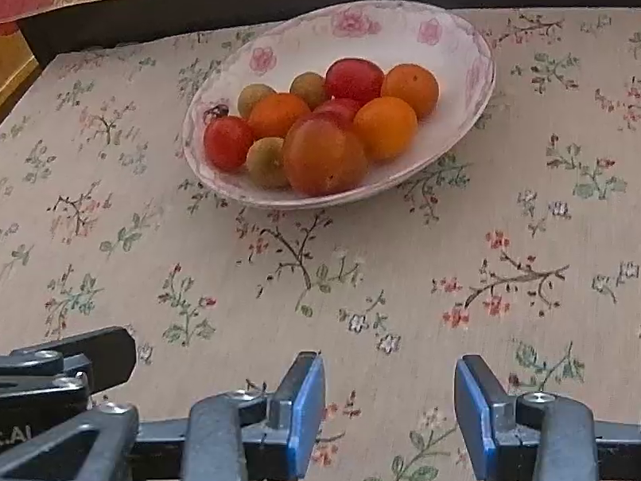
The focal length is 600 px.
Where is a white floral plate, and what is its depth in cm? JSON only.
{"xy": [383, 31], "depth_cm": 37.8}
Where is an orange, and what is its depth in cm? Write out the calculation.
Position in the image: (383, 124)
Endpoints: (373, 99), (401, 152)
Size in the image = √((401 - 373)² + (152 - 99)²) = 60 px
Actual size ≈ 3.1 cm
Distance from the camera = focal length · actual size / size in the image = 600 · 3.1 / 60 = 31.0 cm
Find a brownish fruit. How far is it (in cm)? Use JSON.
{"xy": [308, 85], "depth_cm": 33.7}
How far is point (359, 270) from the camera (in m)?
0.282
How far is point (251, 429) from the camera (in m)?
0.100
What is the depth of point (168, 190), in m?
0.348
